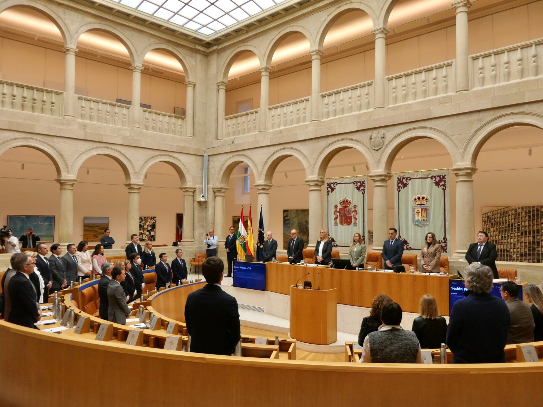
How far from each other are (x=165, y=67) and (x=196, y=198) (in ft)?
19.6

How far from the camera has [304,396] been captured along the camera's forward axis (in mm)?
2441

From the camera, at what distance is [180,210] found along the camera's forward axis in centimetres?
1989

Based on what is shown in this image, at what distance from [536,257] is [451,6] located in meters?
7.66

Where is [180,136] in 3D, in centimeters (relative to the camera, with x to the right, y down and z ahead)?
(-334, -246, 1512)

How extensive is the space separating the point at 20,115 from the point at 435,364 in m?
12.5

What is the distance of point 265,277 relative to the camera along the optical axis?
33.8 ft

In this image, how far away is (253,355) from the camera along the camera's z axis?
11.3 ft

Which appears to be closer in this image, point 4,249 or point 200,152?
point 4,249

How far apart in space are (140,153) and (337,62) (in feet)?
26.7

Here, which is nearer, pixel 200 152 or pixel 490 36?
pixel 490 36

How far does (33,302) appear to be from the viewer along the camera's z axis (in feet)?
13.6

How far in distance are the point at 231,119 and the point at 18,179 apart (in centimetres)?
818

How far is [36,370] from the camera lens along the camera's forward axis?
10.1 feet

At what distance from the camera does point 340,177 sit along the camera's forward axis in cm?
1173

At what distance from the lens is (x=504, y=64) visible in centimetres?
916

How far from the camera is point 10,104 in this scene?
11.4 m

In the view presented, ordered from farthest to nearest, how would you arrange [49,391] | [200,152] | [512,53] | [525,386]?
[200,152] > [512,53] > [49,391] > [525,386]

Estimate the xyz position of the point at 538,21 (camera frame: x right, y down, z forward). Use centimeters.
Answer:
(730, -497, 1129)

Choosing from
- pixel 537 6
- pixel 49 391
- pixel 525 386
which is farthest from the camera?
pixel 537 6

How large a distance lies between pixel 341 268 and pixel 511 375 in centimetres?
656

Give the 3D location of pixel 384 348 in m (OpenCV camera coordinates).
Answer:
(0.73, 0.94, 2.68)
